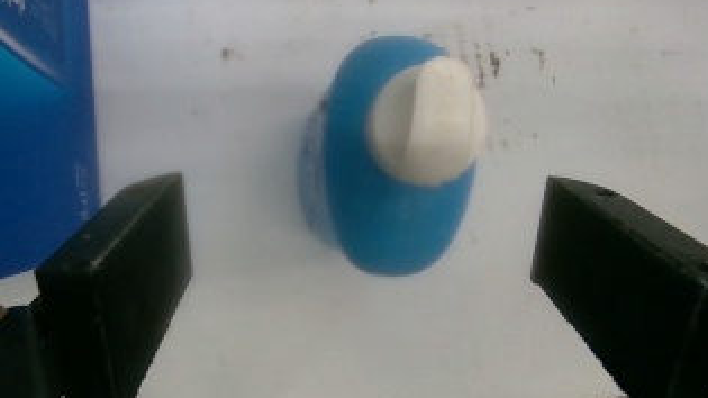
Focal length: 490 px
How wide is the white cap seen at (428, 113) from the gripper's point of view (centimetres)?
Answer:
around 3.2 centimetres
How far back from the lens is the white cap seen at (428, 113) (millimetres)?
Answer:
around 125 millimetres
